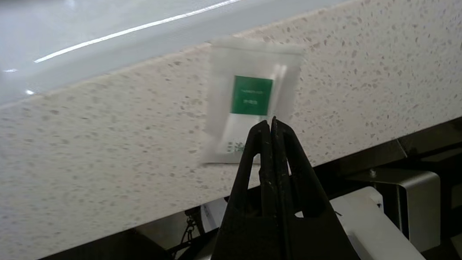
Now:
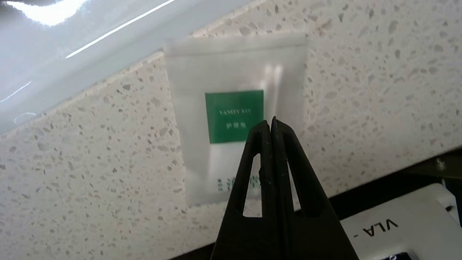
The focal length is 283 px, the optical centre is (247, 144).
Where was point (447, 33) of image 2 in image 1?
[383, 63]
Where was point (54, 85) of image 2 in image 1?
[71, 64]
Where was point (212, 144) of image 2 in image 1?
[231, 113]
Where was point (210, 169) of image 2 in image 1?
[225, 133]
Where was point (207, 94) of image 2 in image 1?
[236, 76]
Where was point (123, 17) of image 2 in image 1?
[146, 19]
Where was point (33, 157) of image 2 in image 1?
[84, 107]
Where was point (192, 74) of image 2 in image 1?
[227, 61]
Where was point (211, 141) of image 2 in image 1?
[231, 111]
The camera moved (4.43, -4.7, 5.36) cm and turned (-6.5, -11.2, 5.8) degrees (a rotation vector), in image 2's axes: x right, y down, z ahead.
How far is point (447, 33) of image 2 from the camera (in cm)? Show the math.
Match in image 1: (383, 63)
Lens distortion: small
Corrected for the turn = (383, 63) rotated by (6.5, 11.2, -5.8) degrees = (455, -5)
Shift in y = -5 - 33 = -38 px
Pixels from centre = -5 - 144 = -149 px
Depth = (focal length * move down - pixels from centre * move ahead) / shift = (283 * (-4.7) - (-149) * 5.36) / (-38) = (-1330.1 - (-798.64)) / (-38) = -531.46 / (-38) = 14.0 cm
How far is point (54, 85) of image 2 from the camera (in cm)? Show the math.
Match in image 1: (71, 64)
Lens distortion: small
Corrected for the turn = (71, 64) rotated by (6.5, 11.2, -5.8) degrees = (128, 52)
Shift in x = 128 - 54 = 74 px
Pixels from centre = 128 - 247 = -119 px
Depth = (focal length * move right - pixels from centre * move ahead) / shift = (283 * 4.43 - (-119) * 5.36) / 74 = (1253.69 - (-637.84)) / 74 = 1891.53 / 74 = 25.6 cm
